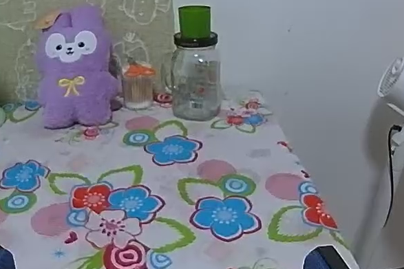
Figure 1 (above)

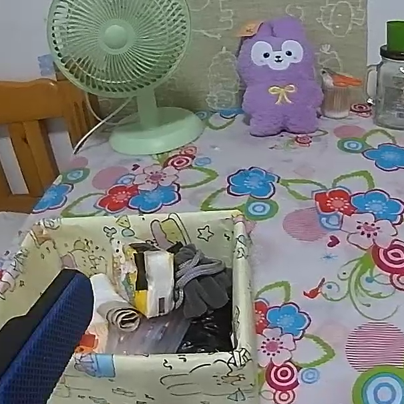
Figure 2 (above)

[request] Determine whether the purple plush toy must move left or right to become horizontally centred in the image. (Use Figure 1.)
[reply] right
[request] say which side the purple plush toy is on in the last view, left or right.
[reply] right
